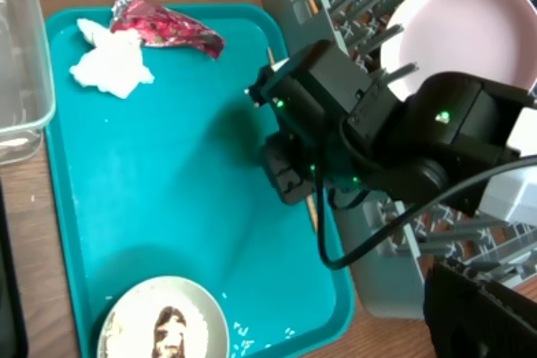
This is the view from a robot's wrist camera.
Relative to the jaws, the side-to-side position of the white tissue is 109 millimeters left.
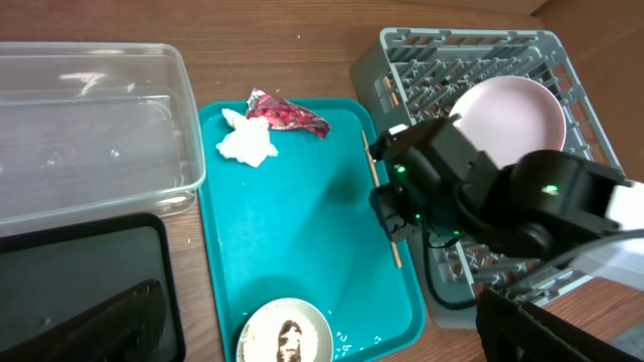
Relative to the jaws, the side-to-side position of the white tissue at <247, 146> is 109 millimeters left.
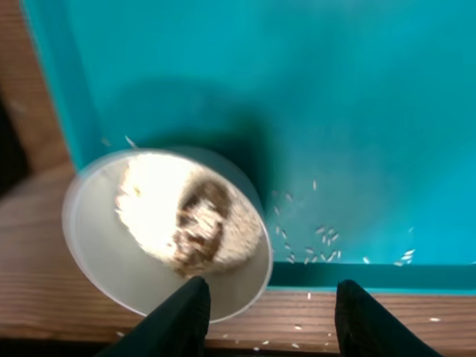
Relative to the jaws, the side-to-side position of the bowl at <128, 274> is 99 millimeters left.
